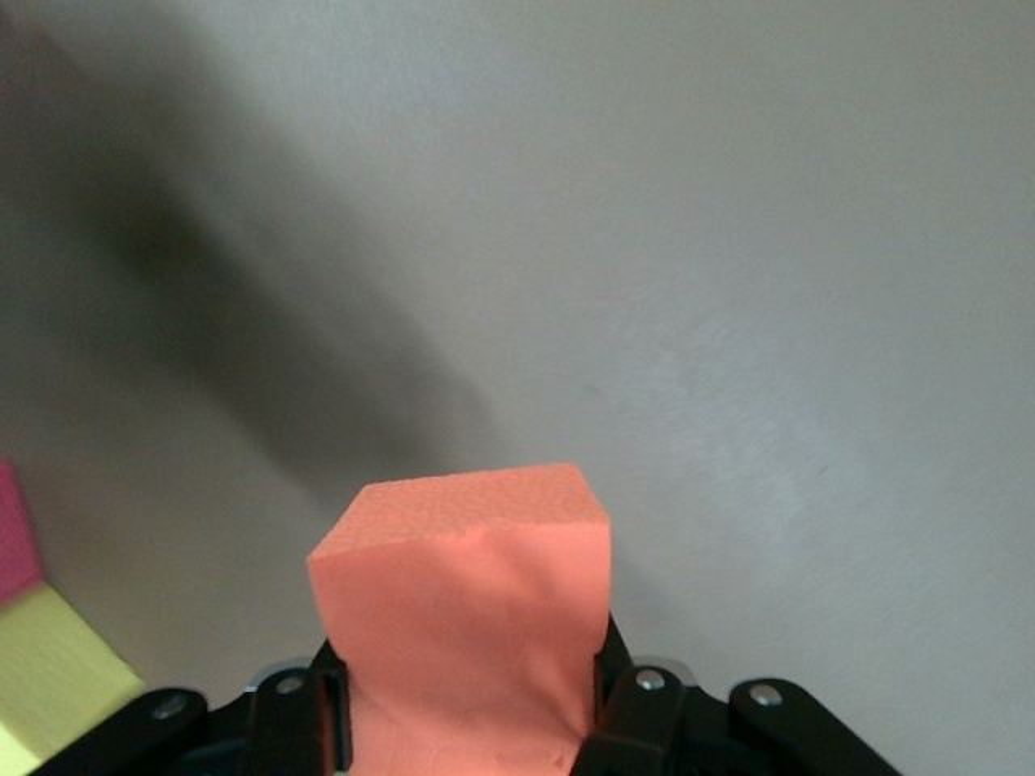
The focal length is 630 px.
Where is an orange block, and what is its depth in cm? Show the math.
Pixel: (461, 586)
Edge pixels: (322, 619), (607, 619)
Apparent span = 607 - 322 = 285 px
Actual span: about 5.6 cm
Depth = focal length * actual span / apparent span = 630 * 5.6 / 285 = 12.4 cm
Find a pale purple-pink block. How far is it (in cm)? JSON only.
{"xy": [12, 537], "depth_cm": 27.2}
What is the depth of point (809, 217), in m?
0.271
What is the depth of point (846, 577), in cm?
29.1
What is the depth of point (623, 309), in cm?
27.3
